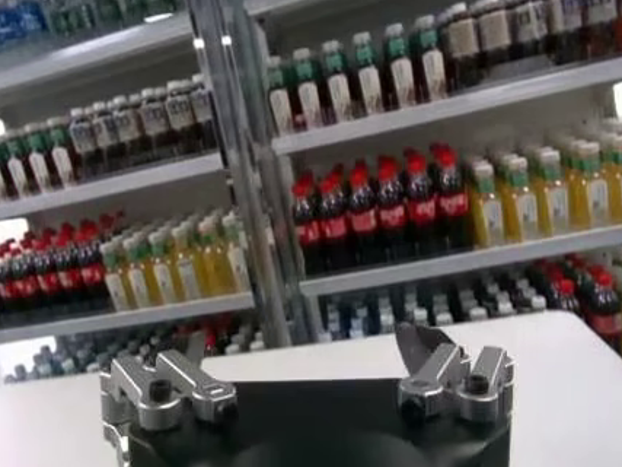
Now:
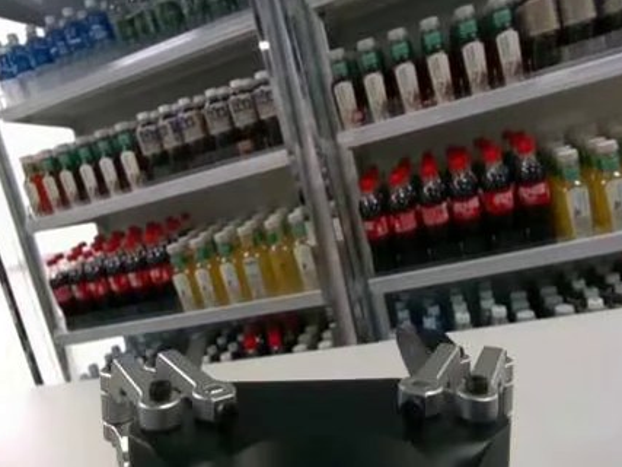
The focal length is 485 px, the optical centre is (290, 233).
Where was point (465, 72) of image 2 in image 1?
[394, 87]
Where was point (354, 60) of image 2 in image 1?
[292, 68]
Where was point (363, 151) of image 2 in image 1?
[298, 156]
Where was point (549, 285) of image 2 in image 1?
[467, 289]
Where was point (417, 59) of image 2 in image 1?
[350, 71]
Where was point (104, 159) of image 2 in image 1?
[34, 155]
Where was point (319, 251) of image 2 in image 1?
[252, 254]
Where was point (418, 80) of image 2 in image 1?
[350, 93]
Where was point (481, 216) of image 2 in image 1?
[405, 224]
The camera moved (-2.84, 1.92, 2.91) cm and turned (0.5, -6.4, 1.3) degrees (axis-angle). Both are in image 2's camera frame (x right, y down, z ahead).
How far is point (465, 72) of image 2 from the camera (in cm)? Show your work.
Match in image 1: (394, 87)
Lens distortion: small
Without the rotation = (394, 87) rotated by (-0.5, 6.4, -1.3) degrees = (448, 84)
Parallax in x = 448 − 465 = -17 px
Pixels from centre = 448 − 290 = 158 px
Depth = (focal length × move right − pixels from centre × move ahead) / parallax = (485 × (-2.84) − 158 × 2.91) / (-17) = (-1377.4 − 459.78) / (-17) = -1837.18 / (-17) = 108.1 cm
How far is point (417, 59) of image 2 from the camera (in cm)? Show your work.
Match in image 1: (350, 71)
Lens distortion: small
Without the rotation = (350, 71) rotated by (-0.5, 6.4, -1.3) degrees = (402, 71)
Parallax in x = 402 − 417 = -15 px
Pixels from centre = 402 − 290 = 112 px
Depth = (focal length × move right − pixels from centre × move ahead) / parallax = (485 × (-2.84) − 112 × 2.91) / (-15) = (-1377.4 − 325.92) / (-15) = -1703.32 / (-15) = 113.6 cm
